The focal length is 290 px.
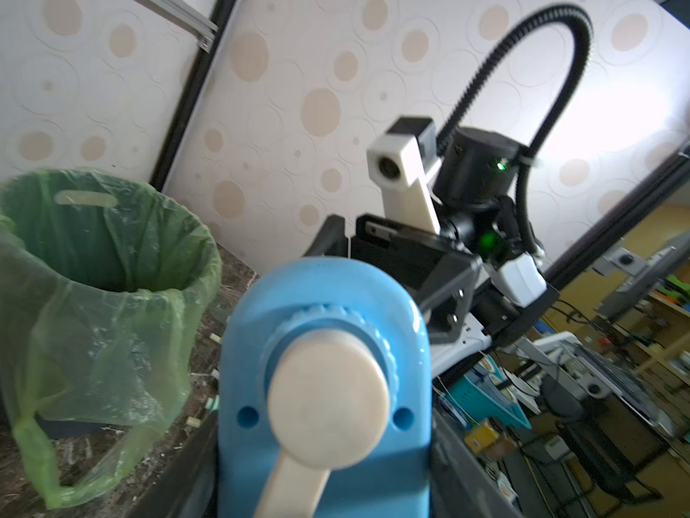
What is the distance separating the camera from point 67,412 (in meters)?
0.205

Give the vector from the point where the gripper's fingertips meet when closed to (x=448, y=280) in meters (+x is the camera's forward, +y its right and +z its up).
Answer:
(0.109, 0.077, 0.036)

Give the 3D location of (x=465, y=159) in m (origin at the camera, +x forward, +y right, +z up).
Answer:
(0.271, 0.108, 0.085)

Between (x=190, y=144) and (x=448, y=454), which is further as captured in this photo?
(x=190, y=144)

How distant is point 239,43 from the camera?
714mm

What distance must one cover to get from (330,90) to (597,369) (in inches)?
32.26

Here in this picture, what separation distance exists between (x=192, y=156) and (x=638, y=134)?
107.8 cm

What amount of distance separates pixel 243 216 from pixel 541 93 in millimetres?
780

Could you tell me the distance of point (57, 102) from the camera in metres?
0.490

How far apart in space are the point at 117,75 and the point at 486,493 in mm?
815

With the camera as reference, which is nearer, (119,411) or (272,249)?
(119,411)

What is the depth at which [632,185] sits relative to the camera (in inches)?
27.22

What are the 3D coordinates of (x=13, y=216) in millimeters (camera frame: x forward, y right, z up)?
(235, -298, 36)

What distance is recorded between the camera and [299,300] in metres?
0.072

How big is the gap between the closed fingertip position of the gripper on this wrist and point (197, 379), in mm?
476

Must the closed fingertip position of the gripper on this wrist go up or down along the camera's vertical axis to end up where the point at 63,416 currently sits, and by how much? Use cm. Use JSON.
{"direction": "down", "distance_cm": 6.3}

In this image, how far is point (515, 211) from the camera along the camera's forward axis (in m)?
0.323

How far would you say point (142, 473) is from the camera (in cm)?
34.2

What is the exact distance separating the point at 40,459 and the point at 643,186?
1.065m

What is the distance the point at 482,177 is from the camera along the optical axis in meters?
0.270

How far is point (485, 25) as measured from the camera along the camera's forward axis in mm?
637

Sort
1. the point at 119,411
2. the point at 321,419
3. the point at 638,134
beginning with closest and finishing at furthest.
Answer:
1. the point at 321,419
2. the point at 119,411
3. the point at 638,134

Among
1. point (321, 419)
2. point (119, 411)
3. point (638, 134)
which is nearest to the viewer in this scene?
point (321, 419)

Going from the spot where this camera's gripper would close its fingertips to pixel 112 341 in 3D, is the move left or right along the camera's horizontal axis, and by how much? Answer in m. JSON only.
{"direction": "left", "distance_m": 0.177}

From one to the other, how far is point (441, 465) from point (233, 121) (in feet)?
2.857

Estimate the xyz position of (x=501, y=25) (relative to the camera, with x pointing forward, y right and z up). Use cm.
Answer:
(63.4, 32.6, 45.9)
